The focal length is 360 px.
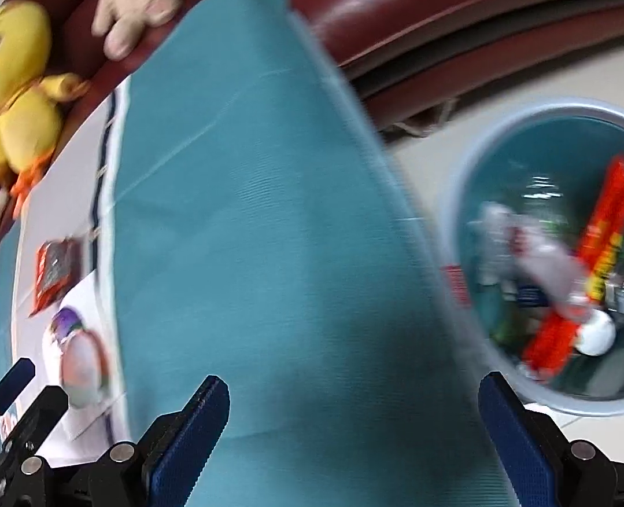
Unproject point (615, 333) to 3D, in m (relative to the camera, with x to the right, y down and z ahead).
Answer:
(0.311, 0.076, 0.262)

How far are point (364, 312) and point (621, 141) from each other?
251 mm

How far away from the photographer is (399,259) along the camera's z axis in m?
0.18

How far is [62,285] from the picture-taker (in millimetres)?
306

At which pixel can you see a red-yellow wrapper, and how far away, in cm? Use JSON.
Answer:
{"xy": [600, 253], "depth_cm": 19.5}

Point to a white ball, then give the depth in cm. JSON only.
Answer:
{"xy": [595, 334], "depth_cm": 27.1}

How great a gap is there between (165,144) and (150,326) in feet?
0.55

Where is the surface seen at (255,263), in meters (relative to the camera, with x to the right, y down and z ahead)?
(-0.033, 0.006, 0.206)

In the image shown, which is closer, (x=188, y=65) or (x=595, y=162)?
(x=595, y=162)

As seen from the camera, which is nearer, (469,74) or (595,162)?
(595,162)

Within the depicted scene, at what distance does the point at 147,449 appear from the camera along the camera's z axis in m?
0.07

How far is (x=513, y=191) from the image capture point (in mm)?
264

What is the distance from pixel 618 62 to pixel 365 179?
904 millimetres

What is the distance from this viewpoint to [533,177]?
0.846ft

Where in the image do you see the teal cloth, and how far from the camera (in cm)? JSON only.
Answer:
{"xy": [256, 235], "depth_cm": 20.9}

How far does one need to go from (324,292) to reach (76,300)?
284 mm

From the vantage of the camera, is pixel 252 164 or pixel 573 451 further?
pixel 252 164

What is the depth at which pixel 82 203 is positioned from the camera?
0.37 meters

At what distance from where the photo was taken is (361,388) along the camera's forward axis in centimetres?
15.8

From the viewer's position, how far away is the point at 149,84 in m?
0.38
